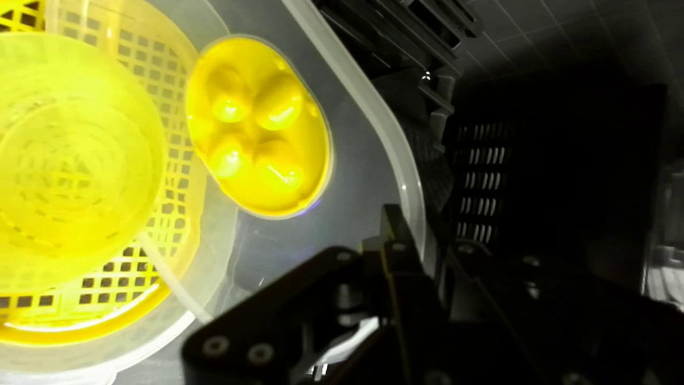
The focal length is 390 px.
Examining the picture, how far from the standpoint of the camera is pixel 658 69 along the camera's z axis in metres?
0.58

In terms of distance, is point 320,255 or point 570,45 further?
point 570,45

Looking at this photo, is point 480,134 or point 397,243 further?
point 480,134

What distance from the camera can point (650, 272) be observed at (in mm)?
455

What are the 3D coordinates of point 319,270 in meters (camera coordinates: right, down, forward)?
(-0.007, 0.022, 0.113)

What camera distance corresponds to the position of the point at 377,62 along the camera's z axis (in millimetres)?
463

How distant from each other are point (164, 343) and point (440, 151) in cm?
38.5

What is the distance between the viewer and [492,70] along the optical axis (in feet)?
2.22

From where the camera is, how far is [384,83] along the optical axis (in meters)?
0.41

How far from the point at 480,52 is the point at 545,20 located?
11.3cm

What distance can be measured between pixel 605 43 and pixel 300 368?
646 mm

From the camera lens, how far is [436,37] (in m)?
0.53

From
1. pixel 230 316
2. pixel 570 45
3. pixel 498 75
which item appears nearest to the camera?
pixel 230 316

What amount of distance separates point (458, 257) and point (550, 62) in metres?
0.62

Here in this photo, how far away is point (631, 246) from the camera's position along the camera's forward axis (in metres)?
0.46

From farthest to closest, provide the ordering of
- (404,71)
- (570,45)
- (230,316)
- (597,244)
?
(570,45) > (597,244) > (404,71) > (230,316)

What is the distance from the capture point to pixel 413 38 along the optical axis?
0.50 metres

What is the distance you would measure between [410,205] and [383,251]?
41 millimetres

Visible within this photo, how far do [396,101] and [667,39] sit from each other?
397mm

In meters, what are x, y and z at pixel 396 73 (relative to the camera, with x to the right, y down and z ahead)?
(0.058, -0.127, 0.417)

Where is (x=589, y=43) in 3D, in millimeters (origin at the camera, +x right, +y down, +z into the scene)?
(352, -214, 560)

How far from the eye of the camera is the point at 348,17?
1.441 ft

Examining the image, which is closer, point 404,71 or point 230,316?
point 230,316
